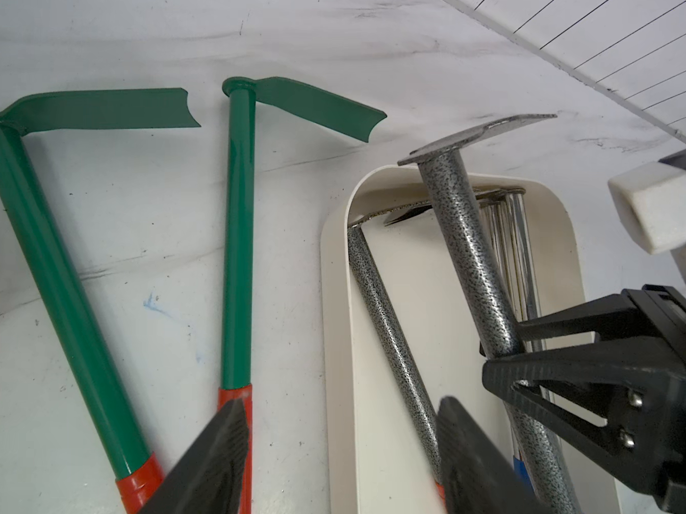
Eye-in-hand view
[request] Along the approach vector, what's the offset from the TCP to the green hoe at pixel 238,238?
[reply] 0.169 meters.
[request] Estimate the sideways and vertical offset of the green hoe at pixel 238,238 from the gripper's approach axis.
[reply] 0.069 meters to the left, 0.046 meters down.
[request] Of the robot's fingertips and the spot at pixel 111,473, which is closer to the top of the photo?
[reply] The robot's fingertips.
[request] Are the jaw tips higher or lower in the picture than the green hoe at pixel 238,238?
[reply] Lower.
